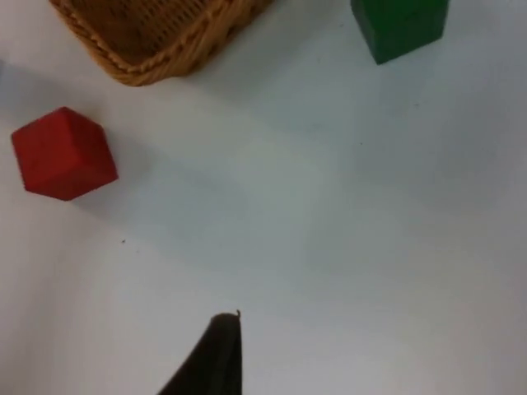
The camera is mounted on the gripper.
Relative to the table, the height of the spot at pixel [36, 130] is 5.1 centimetres.
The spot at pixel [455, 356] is 0.0 centimetres above the table.
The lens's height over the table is 35.7 centimetres.
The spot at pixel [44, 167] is 5.0 centimetres above the table.
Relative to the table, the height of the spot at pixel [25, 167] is 4.9 centimetres.
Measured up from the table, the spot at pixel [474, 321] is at 0.0 centimetres.
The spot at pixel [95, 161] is 3.0 centimetres above the table.
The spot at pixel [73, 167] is 4.9 centimetres above the table.
